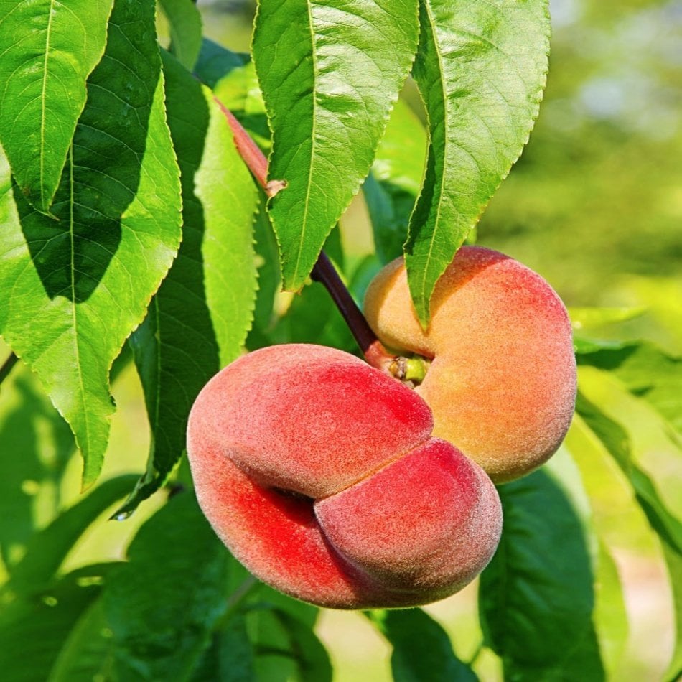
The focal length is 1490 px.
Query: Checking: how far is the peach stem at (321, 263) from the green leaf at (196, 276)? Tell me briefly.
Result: Estimated: 1.1 inches.
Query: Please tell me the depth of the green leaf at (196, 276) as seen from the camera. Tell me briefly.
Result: It's about 12.7 inches away.
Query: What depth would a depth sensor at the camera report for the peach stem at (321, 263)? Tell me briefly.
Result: Looks like 12.3 inches.
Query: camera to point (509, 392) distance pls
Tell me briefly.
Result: Close to 11.3 inches.
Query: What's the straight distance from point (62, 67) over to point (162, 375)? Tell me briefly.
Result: Roughly 3.0 inches in a straight line.
